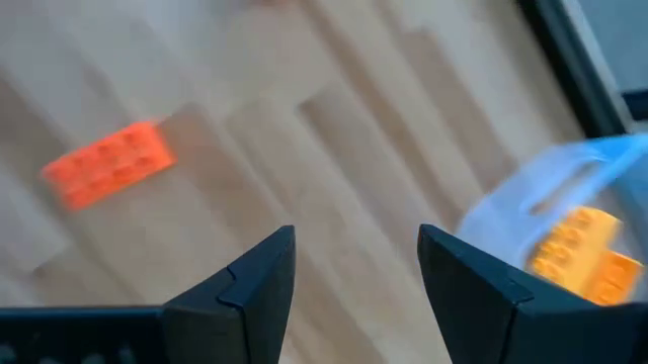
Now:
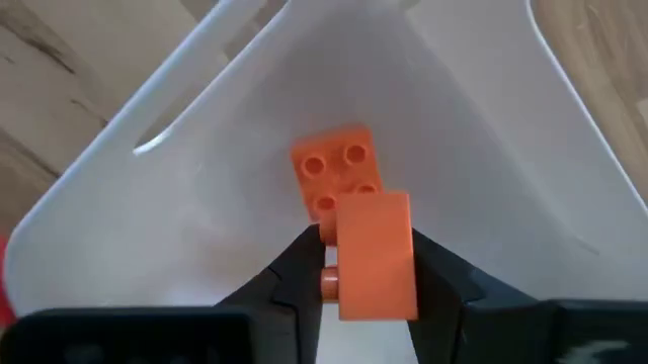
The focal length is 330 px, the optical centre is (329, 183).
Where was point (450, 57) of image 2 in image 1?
out of view
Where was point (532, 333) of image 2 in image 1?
on the gripper
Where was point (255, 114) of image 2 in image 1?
out of view
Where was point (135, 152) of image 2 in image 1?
out of view
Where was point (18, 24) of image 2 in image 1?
out of view
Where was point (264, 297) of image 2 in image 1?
on the gripper
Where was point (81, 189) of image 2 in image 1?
out of view
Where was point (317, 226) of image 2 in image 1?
on the gripper
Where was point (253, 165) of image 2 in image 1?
out of view
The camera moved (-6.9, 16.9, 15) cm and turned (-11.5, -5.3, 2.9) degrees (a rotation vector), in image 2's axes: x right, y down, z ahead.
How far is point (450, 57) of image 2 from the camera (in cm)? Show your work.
Same point in image 1: out of view, so can't triangulate
Depth ≈ 14.0 cm
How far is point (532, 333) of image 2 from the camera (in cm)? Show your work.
Same point in image 1: it moves with the camera, so can't triangulate
Depth ≈ 4.1 cm
